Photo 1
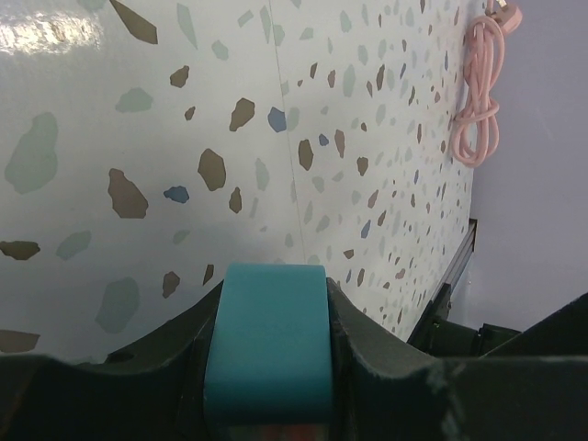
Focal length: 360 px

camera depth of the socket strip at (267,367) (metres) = 0.084
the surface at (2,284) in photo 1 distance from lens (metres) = 0.103
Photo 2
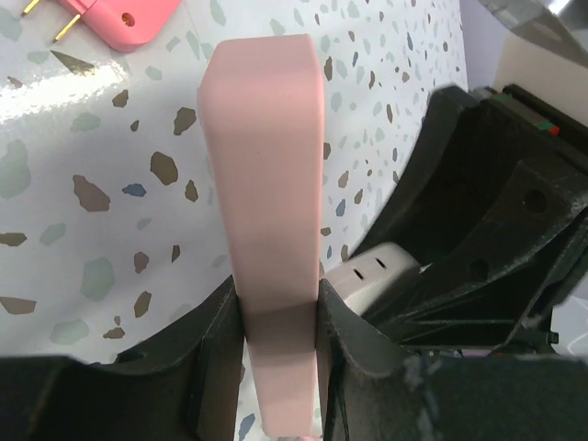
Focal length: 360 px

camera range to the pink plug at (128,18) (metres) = 0.164
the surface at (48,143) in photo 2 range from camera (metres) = 0.154
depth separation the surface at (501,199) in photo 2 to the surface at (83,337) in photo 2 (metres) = 0.044
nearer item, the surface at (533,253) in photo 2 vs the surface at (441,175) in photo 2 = surface at (533,253) in photo 2
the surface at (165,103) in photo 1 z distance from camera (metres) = 0.134
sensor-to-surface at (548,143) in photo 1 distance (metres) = 0.584
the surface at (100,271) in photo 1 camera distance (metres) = 0.125
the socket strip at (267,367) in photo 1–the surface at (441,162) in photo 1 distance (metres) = 0.434
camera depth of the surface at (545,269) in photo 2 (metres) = 0.131
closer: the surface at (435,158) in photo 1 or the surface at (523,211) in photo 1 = surface at (435,158) in photo 1
